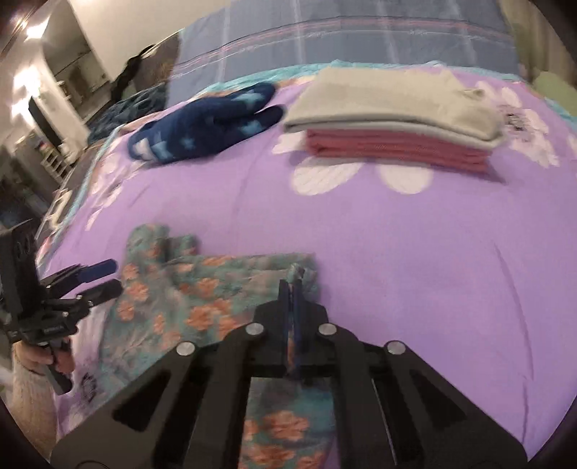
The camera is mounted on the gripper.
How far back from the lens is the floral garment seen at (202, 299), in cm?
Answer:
Its depth is about 14.6cm.
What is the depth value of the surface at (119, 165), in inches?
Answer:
The depth is 21.1in.
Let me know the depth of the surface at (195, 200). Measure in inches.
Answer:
The surface at (195, 200) sits about 9.3in away.
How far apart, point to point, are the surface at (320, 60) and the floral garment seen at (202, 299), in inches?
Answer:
About 29.6in apart.
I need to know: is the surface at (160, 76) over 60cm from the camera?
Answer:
Yep.
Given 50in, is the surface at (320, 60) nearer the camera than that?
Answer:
Yep.
